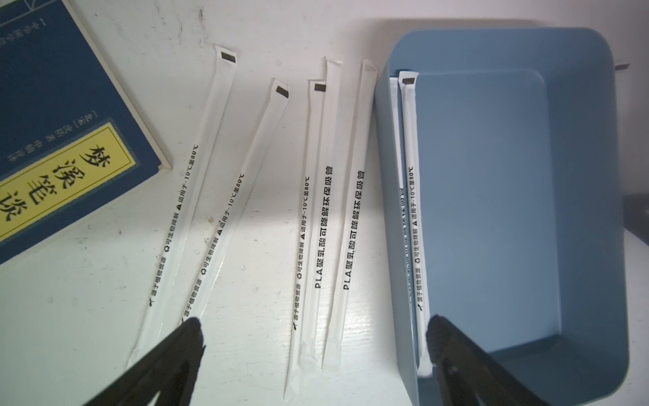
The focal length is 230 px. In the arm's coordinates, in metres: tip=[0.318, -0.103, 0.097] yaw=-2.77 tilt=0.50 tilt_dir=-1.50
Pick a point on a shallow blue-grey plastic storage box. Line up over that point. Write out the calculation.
Shallow blue-grey plastic storage box: at (517, 127)
Spot straight below the gripper: (304, 268)
Offset right in the picture ≈ 0.195 m
Offset up in the picture ≈ 0.112 m
Picture right, in the arm's axes = (cos(yaw), sin(yaw)) = (cos(-2.77), sin(-2.77)) = (-0.932, -0.363)
Picture up, in the arm's axes = (-sin(yaw), cos(yaw)) = (0.363, -0.932)
Move = offset right × picture right + offset up × picture up = 0.195 × (-0.932, -0.363) + 0.112 × (0.363, -0.932) = (-0.141, -0.175) m
New position = tip + move = (0.318, -0.103) + (-0.141, -0.175) = (0.177, -0.278) m
Distance to move = √((-0.141)² + (-0.175)²) = 0.225 m
Already lined up (within 0.02 m)? 0.225 ≥ 0.02, so no
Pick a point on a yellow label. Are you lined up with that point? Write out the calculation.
Yellow label: at (57, 179)
Spot straight below the gripper: (304, 268)
Offset right in the picture ≈ -0.160 m
Offset up in the picture ≈ 0.064 m
Picture right, in the arm's axes = (cos(yaw), sin(yaw)) = (cos(-2.77), sin(-2.77)) = (-0.932, -0.363)
Picture up, in the arm's axes = (-sin(yaw), cos(yaw)) = (0.363, -0.932)
Move = offset right × picture right + offset up × picture up = -0.160 × (-0.932, -0.363) + 0.064 × (0.363, -0.932) = (0.172, -0.002) m
New position = tip + move = (0.318, -0.103) + (0.172, -0.002) = (0.490, -0.105) m
Distance to move = √(0.172² + (-0.002)²) = 0.172 m
Lined up (within 0.02 m)? 0.172 ≥ 0.02, so no
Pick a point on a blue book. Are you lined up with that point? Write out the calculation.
Blue book: at (79, 151)
Spot straight below the gripper: (304, 268)
Offset right in the picture ≈ -0.147 m
Offset up in the picture ≈ 0.082 m
Picture right, in the arm's axes = (cos(yaw), sin(yaw)) = (cos(-2.77), sin(-2.77)) = (-0.932, -0.363)
Picture up, in the arm's axes = (-sin(yaw), cos(yaw)) = (0.363, -0.932)
Move = offset right × picture right + offset up × picture up = -0.147 × (-0.932, -0.363) + 0.082 × (0.363, -0.932) = (0.167, -0.023) m
New position = tip + move = (0.318, -0.103) + (0.167, -0.023) = (0.485, -0.126) m
Distance to move = √(0.167² + (-0.023)²) = 0.169 m
Lined up (within 0.02 m)? 0.169 ≥ 0.02, so no
